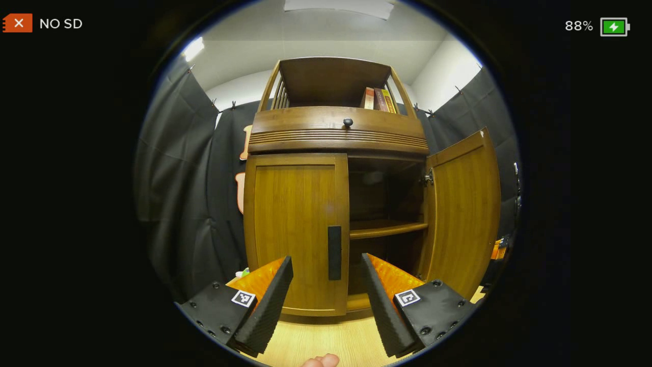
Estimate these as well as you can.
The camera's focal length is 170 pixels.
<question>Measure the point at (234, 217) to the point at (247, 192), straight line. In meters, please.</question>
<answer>0.754</answer>
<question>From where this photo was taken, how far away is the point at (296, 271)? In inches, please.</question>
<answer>12.9</answer>
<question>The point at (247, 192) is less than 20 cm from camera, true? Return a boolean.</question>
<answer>false</answer>
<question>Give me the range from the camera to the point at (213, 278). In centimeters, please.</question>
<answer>75.2</answer>
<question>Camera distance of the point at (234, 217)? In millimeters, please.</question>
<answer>939</answer>
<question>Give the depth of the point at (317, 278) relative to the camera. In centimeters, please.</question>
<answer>32.8</answer>
